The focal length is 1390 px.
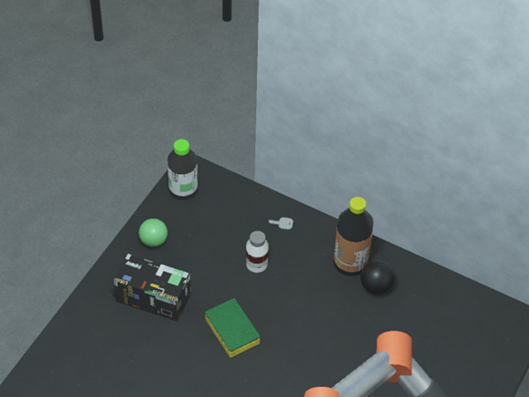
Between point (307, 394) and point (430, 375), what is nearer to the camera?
point (307, 394)

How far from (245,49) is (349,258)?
4.669 ft

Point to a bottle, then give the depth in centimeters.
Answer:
(257, 252), 270.3 centimeters

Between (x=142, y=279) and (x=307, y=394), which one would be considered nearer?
(x=307, y=394)

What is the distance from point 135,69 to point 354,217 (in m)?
1.475

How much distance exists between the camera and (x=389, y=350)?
2245 mm

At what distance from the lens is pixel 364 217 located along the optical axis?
2638mm

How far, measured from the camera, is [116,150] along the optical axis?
148.05 inches

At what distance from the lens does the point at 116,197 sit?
3.662 metres

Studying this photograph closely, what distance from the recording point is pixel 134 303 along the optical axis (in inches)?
105.73

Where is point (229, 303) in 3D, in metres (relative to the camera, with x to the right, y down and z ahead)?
(-0.068, 0.202, 2.678)

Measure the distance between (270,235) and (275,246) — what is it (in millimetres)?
30

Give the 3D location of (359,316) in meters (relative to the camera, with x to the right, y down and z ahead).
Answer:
(0.184, 0.229, 2.696)

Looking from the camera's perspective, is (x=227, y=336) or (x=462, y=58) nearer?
(x=227, y=336)

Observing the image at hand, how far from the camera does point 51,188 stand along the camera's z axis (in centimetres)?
367.6

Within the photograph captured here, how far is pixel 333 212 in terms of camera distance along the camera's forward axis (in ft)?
11.305

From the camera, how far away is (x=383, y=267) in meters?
2.687

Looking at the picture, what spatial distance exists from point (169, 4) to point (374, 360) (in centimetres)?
210.4
